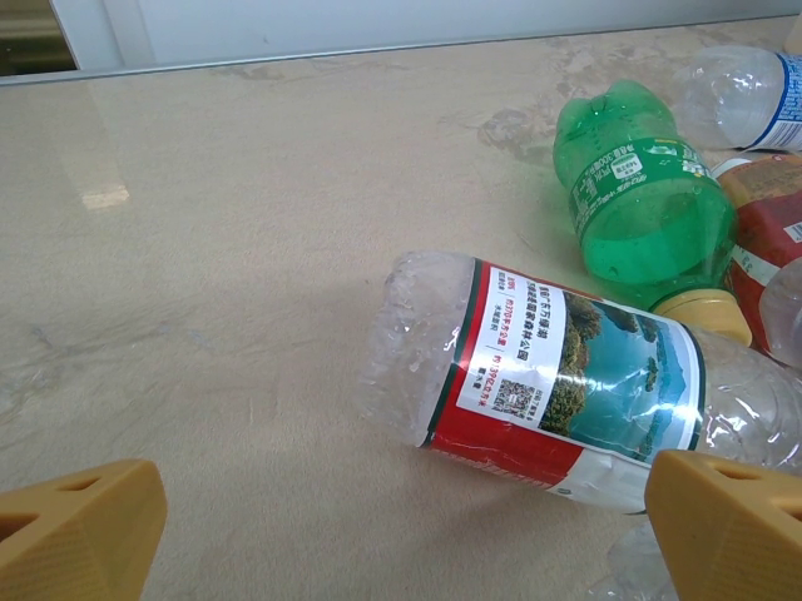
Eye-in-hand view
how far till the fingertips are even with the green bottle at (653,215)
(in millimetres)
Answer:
122mm
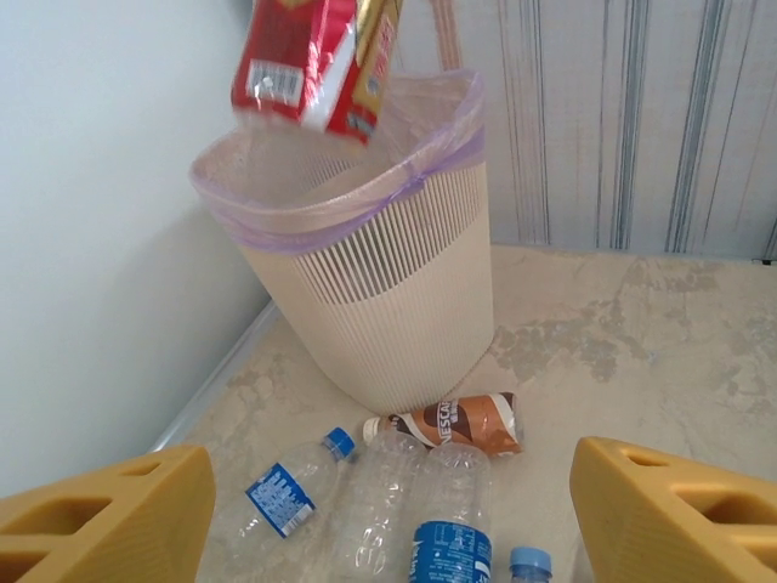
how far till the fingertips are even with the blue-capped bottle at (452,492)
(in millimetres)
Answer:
223mm
